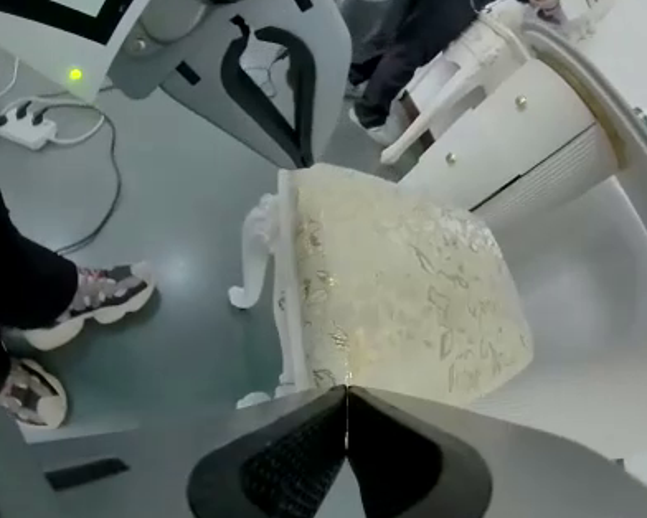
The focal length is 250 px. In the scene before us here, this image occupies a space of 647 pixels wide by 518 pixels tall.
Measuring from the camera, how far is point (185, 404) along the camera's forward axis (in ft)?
1.289

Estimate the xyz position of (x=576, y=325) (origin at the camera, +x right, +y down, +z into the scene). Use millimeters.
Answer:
(845, 223, 576)

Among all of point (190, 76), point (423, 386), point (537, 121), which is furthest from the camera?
point (537, 121)

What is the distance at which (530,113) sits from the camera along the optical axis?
1.325 ft

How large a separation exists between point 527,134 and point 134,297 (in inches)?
35.08

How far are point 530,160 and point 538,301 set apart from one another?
1.842 feet

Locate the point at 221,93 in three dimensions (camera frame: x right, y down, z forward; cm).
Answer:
(-5.1, -8.1, 10.8)

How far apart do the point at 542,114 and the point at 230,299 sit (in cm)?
78.5

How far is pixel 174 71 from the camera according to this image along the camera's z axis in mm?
93

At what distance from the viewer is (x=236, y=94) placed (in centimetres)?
11.4

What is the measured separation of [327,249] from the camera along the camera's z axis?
18.8cm

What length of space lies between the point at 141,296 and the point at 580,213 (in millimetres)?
1271

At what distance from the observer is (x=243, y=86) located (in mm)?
116

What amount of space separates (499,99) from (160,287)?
0.882 meters

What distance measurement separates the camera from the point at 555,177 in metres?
0.425

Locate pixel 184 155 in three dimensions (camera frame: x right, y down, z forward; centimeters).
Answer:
(-35.4, -25.9, 57.4)

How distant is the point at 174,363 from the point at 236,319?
0.149 m

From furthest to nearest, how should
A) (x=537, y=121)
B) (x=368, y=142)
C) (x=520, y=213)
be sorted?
1. (x=368, y=142)
2. (x=520, y=213)
3. (x=537, y=121)

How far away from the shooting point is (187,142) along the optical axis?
23.18 inches

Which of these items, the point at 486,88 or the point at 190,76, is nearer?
the point at 190,76

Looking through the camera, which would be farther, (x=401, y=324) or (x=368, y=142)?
(x=368, y=142)

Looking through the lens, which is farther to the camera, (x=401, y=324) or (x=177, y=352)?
(x=177, y=352)

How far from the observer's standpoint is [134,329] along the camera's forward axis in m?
0.423
